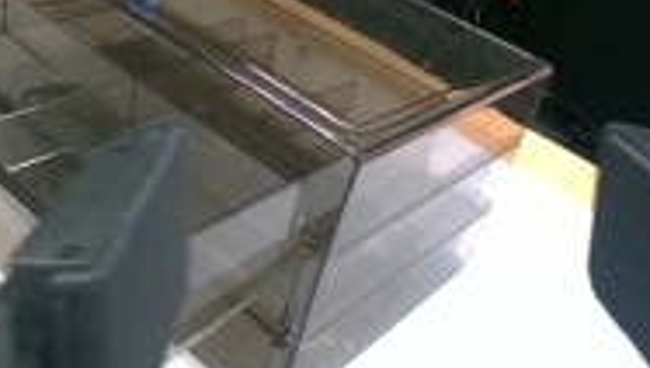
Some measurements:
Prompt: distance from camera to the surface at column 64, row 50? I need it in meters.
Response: 0.258 m

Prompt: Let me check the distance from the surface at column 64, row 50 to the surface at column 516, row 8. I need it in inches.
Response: 74.6 in

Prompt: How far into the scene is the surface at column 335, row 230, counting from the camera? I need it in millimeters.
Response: 207 mm

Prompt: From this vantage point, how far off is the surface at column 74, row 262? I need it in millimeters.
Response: 67 mm

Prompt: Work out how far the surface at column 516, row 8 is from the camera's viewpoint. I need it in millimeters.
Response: 2003 mm

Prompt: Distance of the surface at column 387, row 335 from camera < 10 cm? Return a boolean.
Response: false

